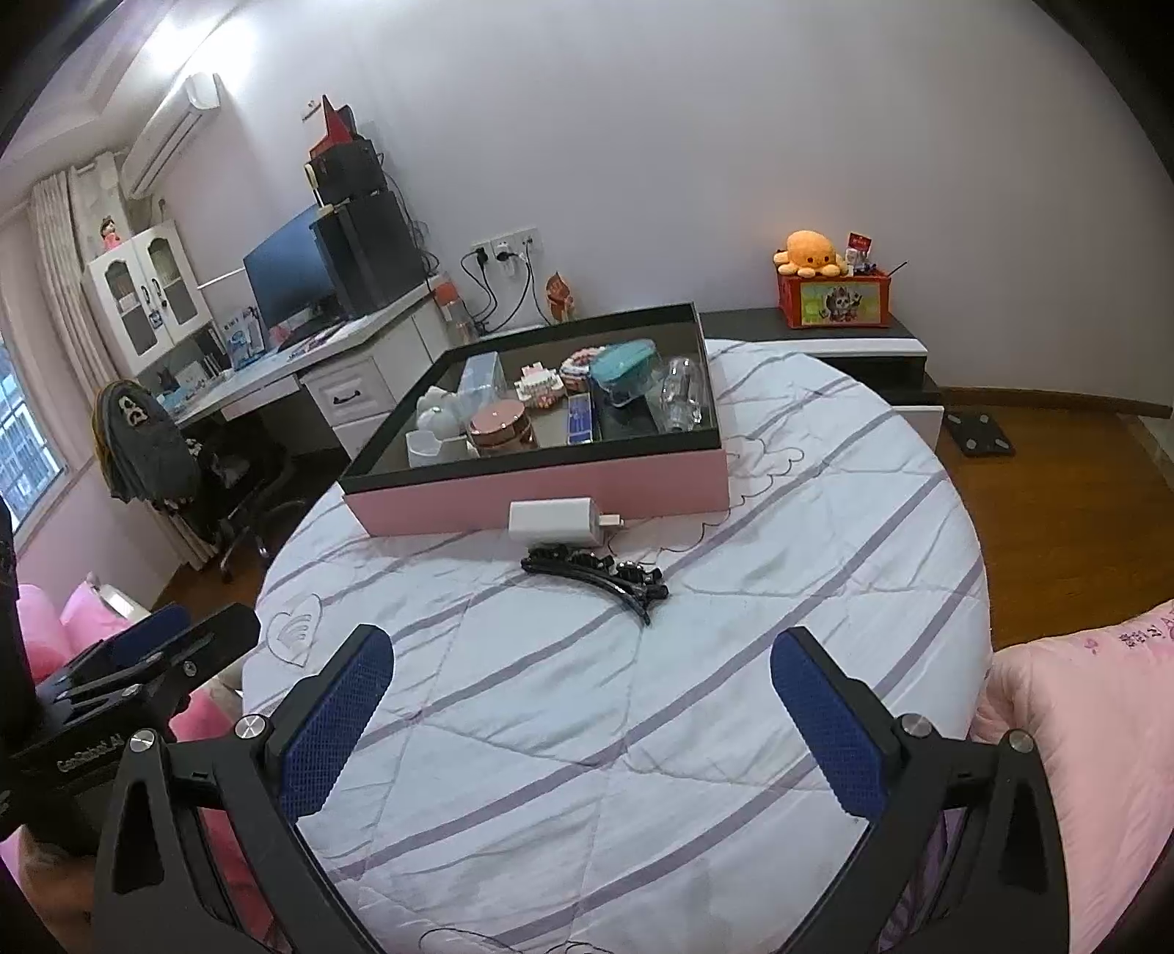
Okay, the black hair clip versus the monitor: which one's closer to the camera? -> The black hair clip, by the look of it.
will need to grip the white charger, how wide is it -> About 2.6cm, judging by the image.
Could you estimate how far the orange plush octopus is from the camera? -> Looks like 98.0cm.
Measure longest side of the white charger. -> 6.9cm end to end.
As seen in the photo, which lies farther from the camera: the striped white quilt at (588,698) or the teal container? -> the teal container
